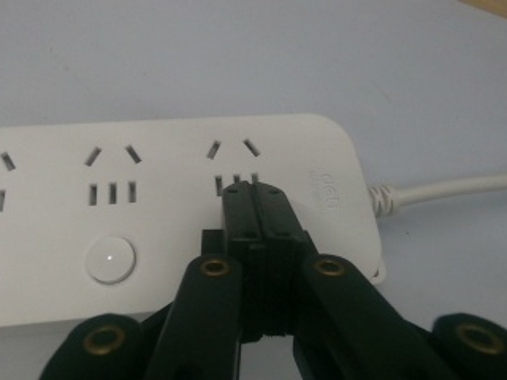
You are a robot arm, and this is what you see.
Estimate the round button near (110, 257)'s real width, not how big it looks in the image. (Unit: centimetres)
1.4 centimetres

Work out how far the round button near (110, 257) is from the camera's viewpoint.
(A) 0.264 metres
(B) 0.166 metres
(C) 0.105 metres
C

